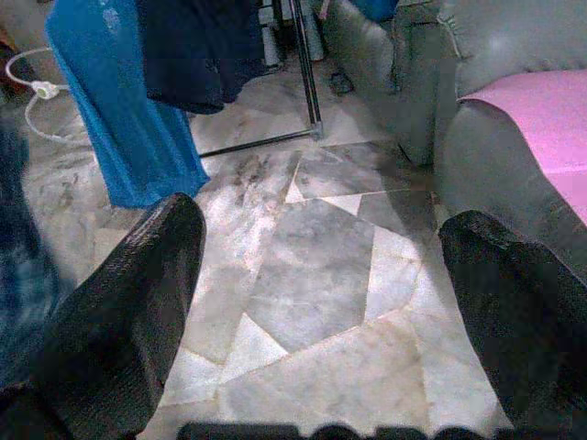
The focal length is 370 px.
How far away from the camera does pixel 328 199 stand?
120.3 centimetres

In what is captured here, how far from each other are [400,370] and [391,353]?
1.62 inches

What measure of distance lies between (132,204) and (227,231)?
29.2 centimetres

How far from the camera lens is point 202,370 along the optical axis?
0.836 metres

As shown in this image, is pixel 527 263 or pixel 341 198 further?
pixel 341 198

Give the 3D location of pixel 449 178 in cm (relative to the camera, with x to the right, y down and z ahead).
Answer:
(39.0, -9.2, 93.2)

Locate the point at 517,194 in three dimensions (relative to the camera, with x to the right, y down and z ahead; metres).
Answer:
(0.387, -0.035, 0.642)

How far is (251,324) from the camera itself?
35.58 inches

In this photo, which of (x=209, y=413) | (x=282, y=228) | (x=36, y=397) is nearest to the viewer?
(x=36, y=397)

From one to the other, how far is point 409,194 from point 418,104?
0.275 m

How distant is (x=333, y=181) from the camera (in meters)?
1.266

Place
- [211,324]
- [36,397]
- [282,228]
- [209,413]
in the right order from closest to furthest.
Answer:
[36,397] < [209,413] < [211,324] < [282,228]

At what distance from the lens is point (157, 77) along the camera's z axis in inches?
29.25

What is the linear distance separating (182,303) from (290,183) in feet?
3.979

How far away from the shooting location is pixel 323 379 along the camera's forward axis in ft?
2.594

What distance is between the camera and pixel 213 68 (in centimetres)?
83.0

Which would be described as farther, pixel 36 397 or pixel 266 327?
pixel 266 327

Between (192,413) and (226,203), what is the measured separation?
67.3cm

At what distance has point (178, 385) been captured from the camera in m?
0.818

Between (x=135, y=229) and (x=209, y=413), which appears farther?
(x=209, y=413)

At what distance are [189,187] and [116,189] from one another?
23.3 cm

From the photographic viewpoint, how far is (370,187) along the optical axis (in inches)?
48.05

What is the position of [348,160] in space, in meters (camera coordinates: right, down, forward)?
(0.195, -0.195, 1.339)
